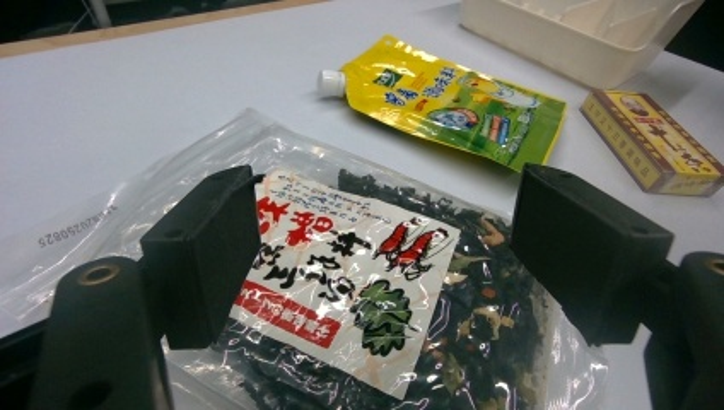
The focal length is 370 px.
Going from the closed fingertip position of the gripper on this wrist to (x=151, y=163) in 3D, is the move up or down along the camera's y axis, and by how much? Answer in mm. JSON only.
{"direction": "up", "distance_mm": 24}

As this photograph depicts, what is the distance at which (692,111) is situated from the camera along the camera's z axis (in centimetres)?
40.2

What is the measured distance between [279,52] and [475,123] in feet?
0.722

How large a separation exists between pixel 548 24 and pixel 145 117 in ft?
1.335

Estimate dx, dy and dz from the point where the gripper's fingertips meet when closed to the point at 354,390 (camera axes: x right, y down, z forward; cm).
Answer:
(-0.8, 7.4, 3.1)

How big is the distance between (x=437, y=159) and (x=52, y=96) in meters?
0.305

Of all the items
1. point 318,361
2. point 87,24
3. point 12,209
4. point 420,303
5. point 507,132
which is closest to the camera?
point 318,361

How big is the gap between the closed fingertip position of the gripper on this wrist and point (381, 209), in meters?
0.107

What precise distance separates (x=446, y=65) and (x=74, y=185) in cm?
33.1

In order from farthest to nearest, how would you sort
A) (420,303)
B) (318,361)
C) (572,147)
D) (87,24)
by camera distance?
(87,24), (572,147), (420,303), (318,361)

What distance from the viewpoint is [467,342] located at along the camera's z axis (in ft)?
0.518

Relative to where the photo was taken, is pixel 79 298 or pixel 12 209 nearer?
pixel 79 298

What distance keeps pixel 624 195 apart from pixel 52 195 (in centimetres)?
39.5

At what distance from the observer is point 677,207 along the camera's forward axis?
0.286 metres

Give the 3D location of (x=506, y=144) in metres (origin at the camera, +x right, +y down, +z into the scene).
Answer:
(0.108, -0.046, 0.277)

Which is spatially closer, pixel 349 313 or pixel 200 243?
pixel 200 243

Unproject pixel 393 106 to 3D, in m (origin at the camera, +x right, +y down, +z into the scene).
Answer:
(0.026, -0.083, 0.311)

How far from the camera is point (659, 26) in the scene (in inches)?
13.81

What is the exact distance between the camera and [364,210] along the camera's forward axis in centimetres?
21.1

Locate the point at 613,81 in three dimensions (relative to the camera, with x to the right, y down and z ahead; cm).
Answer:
(26.6, -13.1, 38.9)

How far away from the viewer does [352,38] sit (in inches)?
16.86

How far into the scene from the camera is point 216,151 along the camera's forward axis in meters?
0.261

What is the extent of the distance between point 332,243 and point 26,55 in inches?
13.49

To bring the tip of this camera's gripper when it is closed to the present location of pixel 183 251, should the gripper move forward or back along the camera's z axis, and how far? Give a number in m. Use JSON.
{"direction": "back", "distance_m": 0.037}

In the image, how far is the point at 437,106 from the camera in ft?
1.048

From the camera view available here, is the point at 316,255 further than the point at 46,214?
No

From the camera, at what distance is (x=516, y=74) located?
0.415m
